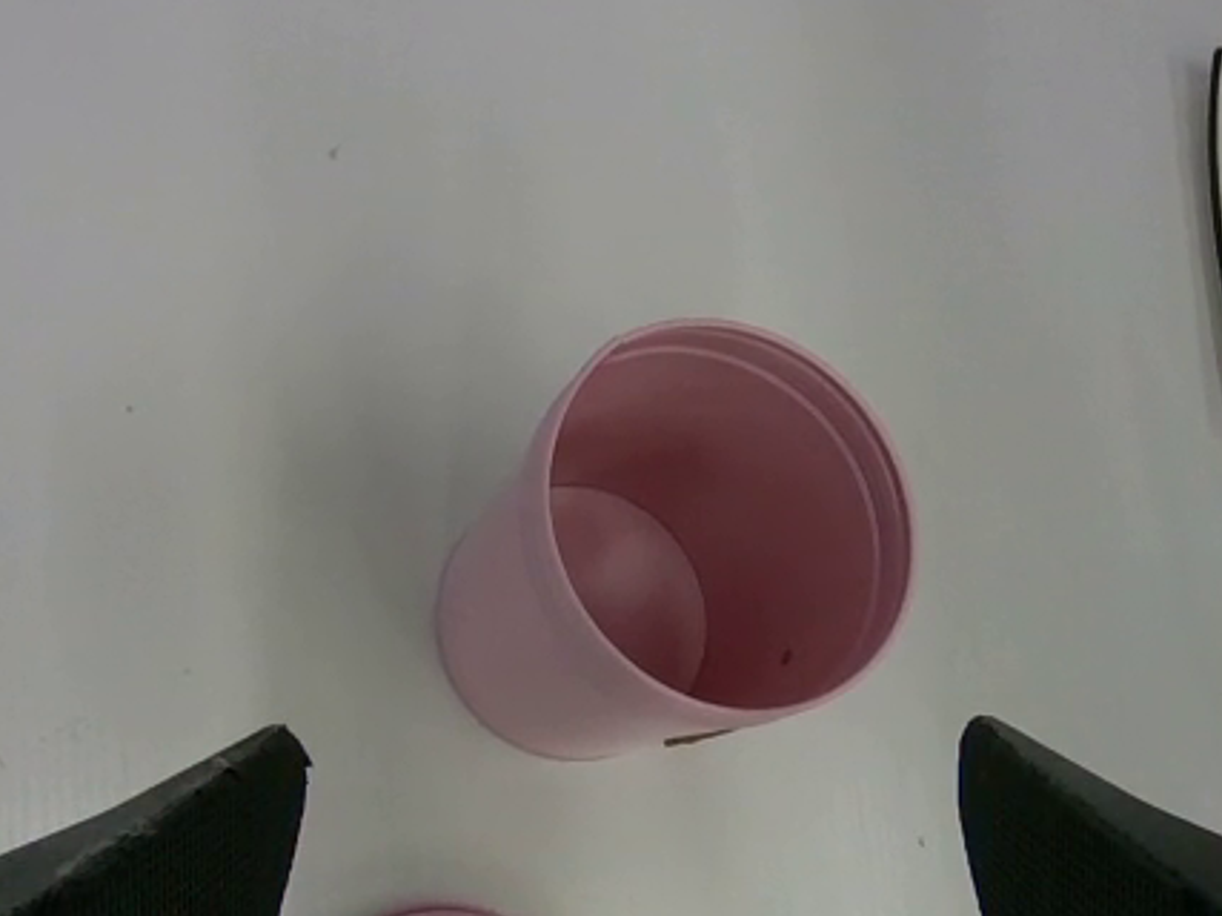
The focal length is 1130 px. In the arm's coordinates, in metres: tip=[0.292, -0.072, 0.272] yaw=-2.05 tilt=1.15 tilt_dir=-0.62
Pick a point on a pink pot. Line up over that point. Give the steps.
Pink pot: at (688, 565)
Going straight down, the gripper lands at: (403, 836)
Gap right in the picture ≈ 0.104 m
Gap up in the picture ≈ 0.104 m
Picture right, in the arm's axes = (cos(yaw), sin(yaw)) = (cos(-2.05), sin(-2.05)) = (-0.461, -0.887)
Picture up, in the arm's axes = (-sin(yaw), cos(yaw)) = (0.887, -0.461)
Move = gap right × picture right + gap up × picture up = 0.104 × (-0.461, -0.887) + 0.104 × (0.887, -0.461) = (0.044, -0.140) m
New position = tip + move = (0.292, -0.072) + (0.044, -0.140) = (0.336, -0.212) m
Length of the move = √(0.044² + (-0.140)²) = 0.147 m
Lined up already (within 0.02 m)? 0.147 ≥ 0.02, so no
